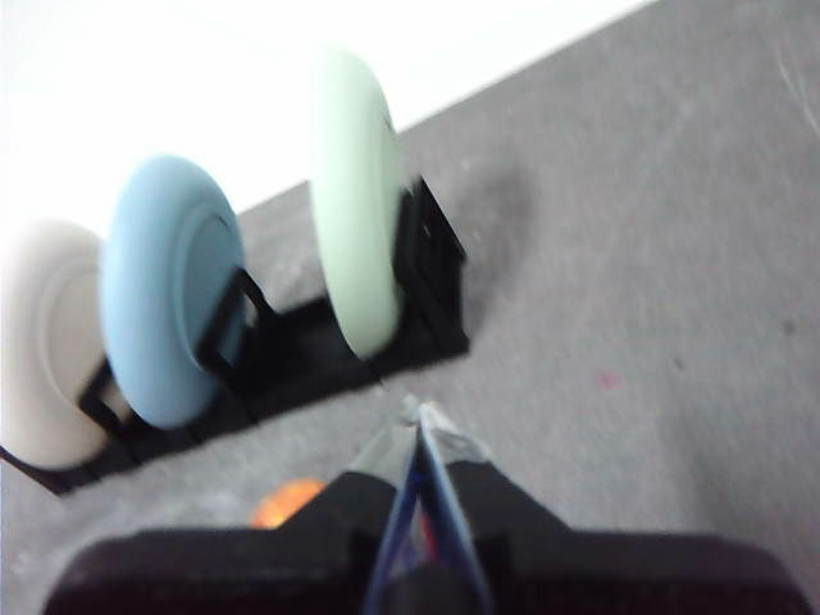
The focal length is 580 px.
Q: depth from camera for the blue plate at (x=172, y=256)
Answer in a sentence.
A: I'd estimate 37.2 centimetres.
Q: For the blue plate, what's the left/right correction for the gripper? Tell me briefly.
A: Something like 15.8 centimetres left.
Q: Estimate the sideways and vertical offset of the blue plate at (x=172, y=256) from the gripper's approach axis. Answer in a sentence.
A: Move 15.8 centimetres left and 3.3 centimetres down.
